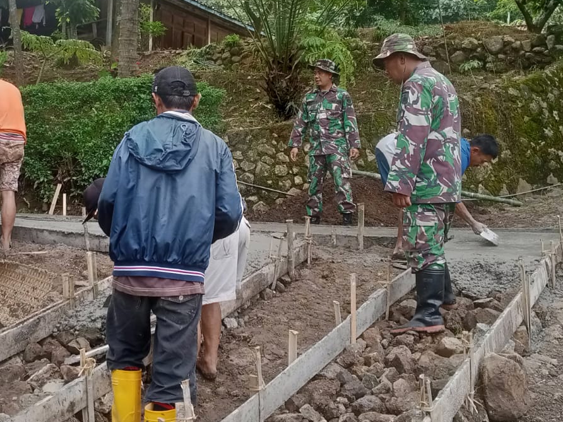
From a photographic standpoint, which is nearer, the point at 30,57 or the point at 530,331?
the point at 530,331

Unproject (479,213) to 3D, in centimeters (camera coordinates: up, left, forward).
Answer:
(-2, -233, 911)

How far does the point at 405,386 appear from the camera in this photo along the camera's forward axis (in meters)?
3.82

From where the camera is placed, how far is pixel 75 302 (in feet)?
15.1

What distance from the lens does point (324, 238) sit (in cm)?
719

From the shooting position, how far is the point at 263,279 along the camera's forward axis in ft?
17.3

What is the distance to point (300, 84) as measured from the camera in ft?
33.1

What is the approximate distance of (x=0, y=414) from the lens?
3.21 metres

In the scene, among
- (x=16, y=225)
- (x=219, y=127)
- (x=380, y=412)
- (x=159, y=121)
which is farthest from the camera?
(x=219, y=127)

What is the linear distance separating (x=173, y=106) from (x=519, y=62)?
10953 millimetres

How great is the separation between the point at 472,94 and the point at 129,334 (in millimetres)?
8361

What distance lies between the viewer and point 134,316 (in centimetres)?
292

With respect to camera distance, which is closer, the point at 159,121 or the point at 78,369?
the point at 159,121

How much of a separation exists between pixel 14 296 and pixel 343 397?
95.7 inches

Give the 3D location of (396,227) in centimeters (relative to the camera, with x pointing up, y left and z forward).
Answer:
(-17, -125, 840)

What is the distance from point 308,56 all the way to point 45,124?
3.39 metres

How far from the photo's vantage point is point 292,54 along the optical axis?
969 cm

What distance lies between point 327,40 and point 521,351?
593 centimetres

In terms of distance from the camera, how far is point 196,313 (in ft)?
9.63

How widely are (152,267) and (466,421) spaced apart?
1661 mm

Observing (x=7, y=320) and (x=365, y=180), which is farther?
(x=365, y=180)

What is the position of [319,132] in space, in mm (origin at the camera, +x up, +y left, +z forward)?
(787, -377, 7454)

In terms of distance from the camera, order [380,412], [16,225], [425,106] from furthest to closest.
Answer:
[16,225]
[425,106]
[380,412]
